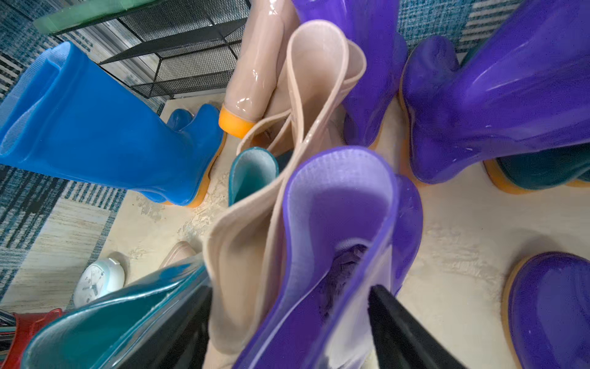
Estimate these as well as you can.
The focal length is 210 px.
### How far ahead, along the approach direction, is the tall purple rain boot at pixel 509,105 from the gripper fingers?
0.119 m forward.

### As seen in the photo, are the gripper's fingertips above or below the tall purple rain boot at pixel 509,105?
The gripper's fingertips appear below the tall purple rain boot at pixel 509,105 in the photo.

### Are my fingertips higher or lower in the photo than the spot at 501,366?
The fingertips are higher in the photo.

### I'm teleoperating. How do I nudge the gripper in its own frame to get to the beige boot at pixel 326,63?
0.021 m right, 0.092 m up and 0.090 m forward to get there.

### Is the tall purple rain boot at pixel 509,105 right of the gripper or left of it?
Going by the photo, right.

